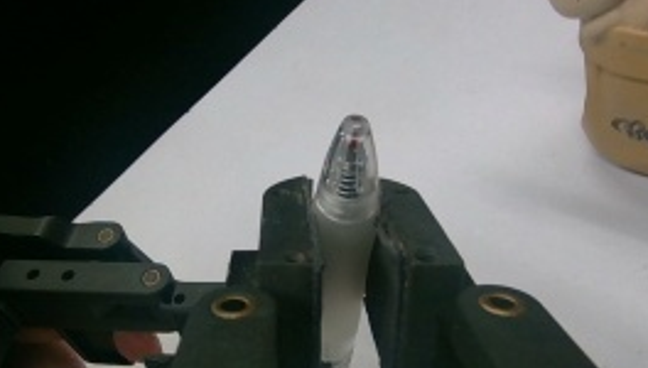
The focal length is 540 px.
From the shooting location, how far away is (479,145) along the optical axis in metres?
0.296

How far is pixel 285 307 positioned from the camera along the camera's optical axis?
77 millimetres

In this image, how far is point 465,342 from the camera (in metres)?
0.068

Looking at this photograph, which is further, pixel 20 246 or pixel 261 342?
pixel 20 246

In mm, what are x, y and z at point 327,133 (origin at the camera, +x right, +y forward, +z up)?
(2, 377, 35)

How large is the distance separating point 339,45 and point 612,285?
11.98 inches

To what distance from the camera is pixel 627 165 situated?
23.3 cm

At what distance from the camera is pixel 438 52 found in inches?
14.82

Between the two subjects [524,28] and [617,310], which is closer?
[617,310]

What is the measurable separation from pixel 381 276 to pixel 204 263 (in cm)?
27.6

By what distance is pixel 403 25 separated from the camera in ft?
1.391

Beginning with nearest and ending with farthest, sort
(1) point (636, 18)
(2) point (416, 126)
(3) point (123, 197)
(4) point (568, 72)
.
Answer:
(1) point (636, 18), (4) point (568, 72), (2) point (416, 126), (3) point (123, 197)

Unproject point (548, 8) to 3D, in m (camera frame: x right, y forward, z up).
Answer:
(0.142, 0.349, 0.112)

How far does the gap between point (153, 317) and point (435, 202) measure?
0.181m

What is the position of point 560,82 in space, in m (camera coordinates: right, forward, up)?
(0.129, 0.299, 0.056)

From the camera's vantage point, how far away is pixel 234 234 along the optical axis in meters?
0.352

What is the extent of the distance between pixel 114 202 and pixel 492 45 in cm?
33.8

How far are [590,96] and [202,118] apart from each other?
0.348m

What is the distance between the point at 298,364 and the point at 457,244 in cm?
19.1

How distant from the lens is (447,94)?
0.340 m

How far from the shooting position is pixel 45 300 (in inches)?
5.43

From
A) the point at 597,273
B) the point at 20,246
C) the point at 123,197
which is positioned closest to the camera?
the point at 20,246
